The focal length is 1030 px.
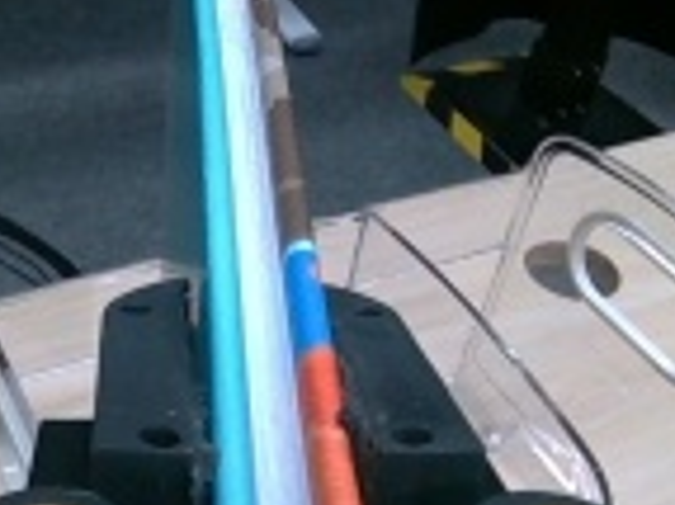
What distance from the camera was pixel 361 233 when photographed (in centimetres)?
39.7

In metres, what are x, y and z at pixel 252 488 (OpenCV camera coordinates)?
(-0.007, 0.018, 0.077)

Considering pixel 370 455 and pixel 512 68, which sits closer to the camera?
pixel 370 455

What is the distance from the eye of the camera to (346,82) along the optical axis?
199.3 cm

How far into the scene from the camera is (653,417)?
0.408 m

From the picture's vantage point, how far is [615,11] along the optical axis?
177.3cm

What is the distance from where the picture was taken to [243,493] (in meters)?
0.076

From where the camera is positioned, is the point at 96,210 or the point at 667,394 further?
the point at 96,210

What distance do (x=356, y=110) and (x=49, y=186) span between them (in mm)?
598

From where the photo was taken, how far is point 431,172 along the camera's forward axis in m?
1.797

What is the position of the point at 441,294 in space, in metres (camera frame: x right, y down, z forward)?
(0.034, 0.015, 0.370)

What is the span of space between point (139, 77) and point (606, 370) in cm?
159.0

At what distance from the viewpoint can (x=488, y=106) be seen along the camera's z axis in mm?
1897

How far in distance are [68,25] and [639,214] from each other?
5.860ft

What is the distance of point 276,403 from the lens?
0.083 meters

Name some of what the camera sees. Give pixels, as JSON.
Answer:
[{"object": "book", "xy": [266, 224]}, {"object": "clear rack", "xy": [578, 337]}]
